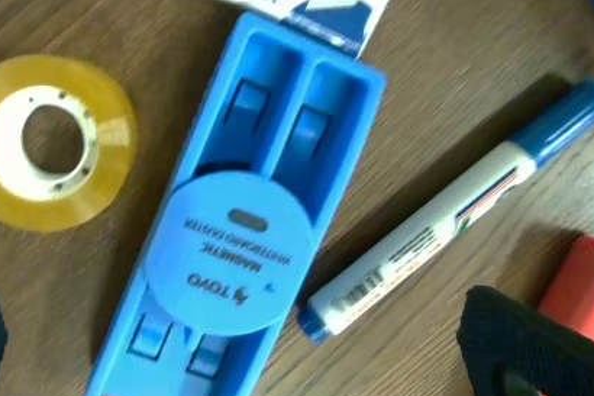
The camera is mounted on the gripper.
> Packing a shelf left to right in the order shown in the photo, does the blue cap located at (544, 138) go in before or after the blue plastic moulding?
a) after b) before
a
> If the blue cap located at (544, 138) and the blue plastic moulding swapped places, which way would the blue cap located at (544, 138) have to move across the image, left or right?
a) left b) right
a
